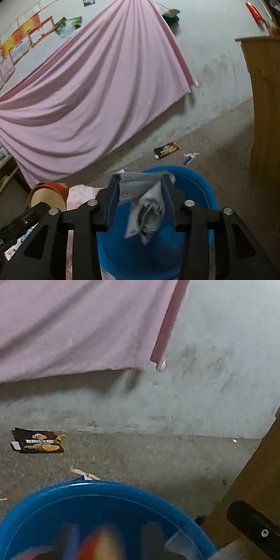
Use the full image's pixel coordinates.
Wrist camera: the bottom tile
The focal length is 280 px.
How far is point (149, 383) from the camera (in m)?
1.29
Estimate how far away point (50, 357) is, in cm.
91.8
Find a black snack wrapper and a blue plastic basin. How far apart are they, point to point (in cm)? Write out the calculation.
Black snack wrapper: at (40, 441), depth ≈ 115.7 cm
Blue plastic basin: at (55, 513), depth ≈ 35.1 cm
Difference across the image ≈ 26.1 cm
Depth difference = 115.7 - 35.1 = 80.6 cm
Distance = √(difference across the image² + depth difference²) = √(26.1² + 80.6²) = 84.7 cm
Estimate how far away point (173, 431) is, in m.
1.61
